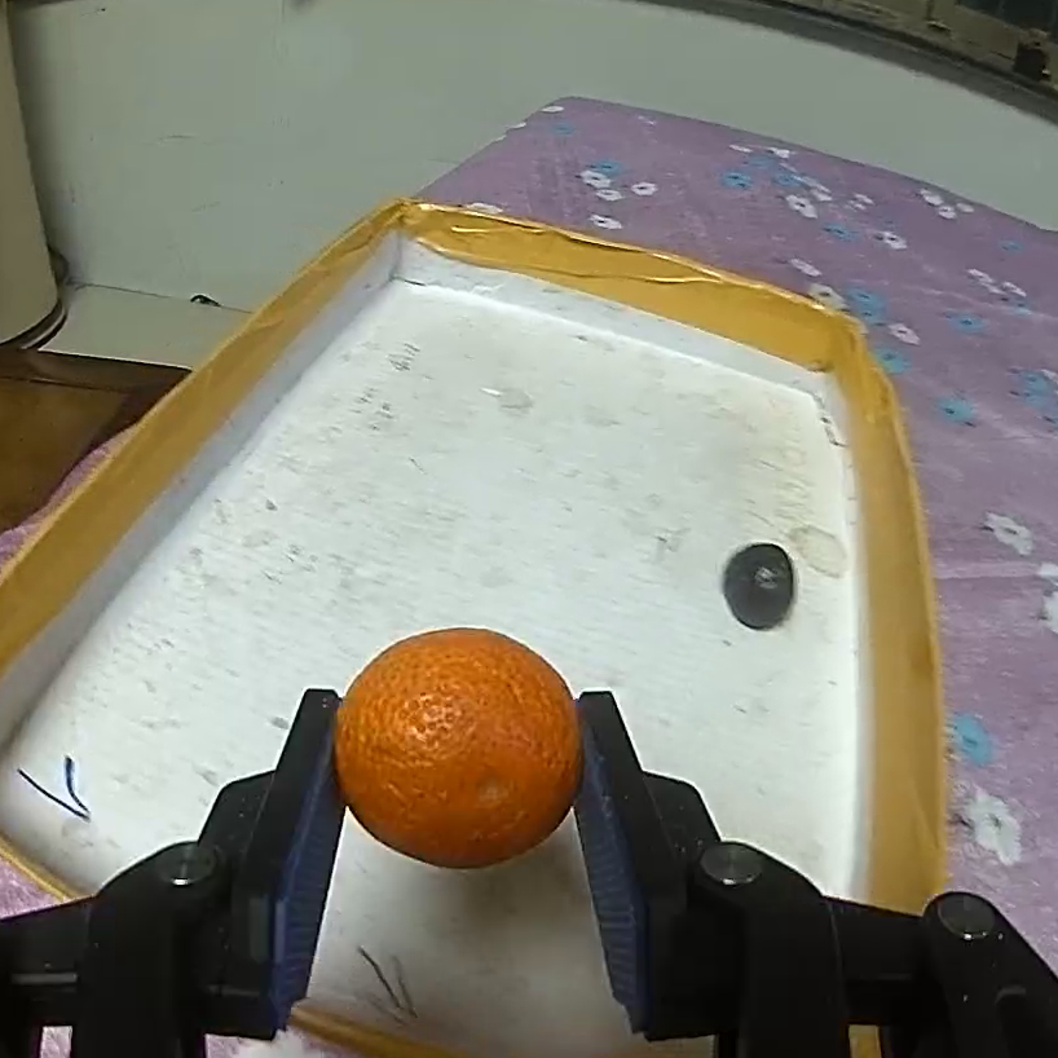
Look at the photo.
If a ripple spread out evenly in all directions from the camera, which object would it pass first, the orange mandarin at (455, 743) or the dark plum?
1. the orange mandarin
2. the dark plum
1

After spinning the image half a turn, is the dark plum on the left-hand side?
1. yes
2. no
1

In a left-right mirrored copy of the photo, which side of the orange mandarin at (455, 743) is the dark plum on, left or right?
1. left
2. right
1

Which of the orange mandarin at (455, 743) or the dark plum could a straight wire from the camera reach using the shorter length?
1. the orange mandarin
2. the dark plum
1

